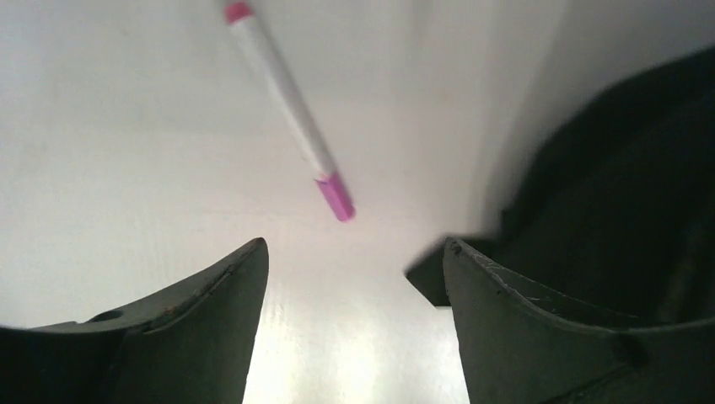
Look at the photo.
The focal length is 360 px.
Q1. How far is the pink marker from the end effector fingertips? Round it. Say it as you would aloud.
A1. four inches

